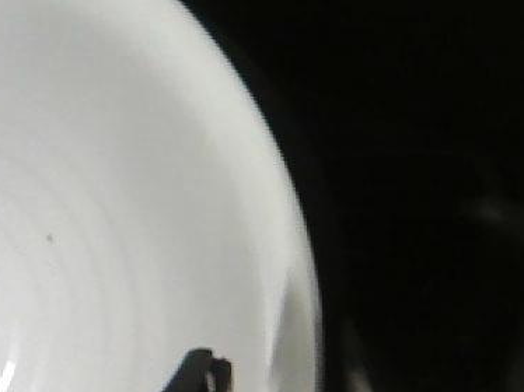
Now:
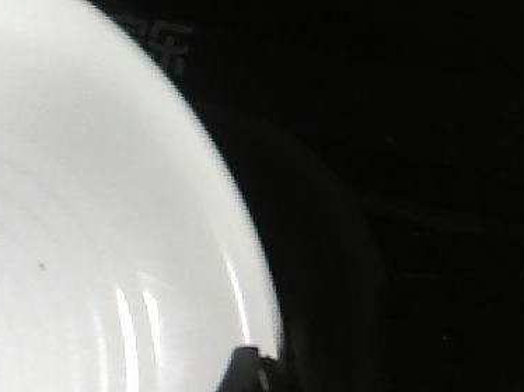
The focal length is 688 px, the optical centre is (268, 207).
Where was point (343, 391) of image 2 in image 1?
on the gripper
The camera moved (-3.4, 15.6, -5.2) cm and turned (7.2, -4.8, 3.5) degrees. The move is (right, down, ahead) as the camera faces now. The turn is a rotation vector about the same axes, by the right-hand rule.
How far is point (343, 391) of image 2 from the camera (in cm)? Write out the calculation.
Same point in image 1: it moves with the camera, so can't triangulate
Estimated depth: about 9.7 cm
